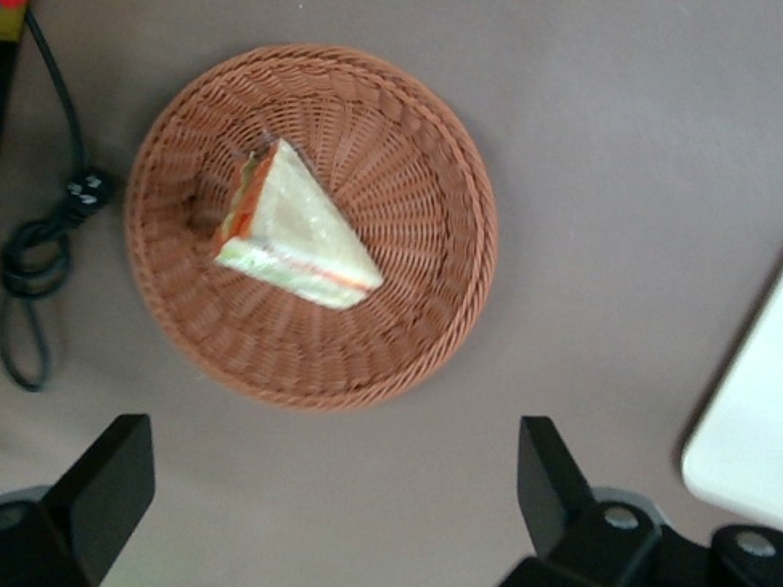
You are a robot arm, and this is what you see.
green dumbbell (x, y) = not in view
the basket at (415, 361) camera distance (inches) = 19.9
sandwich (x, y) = (291, 233)
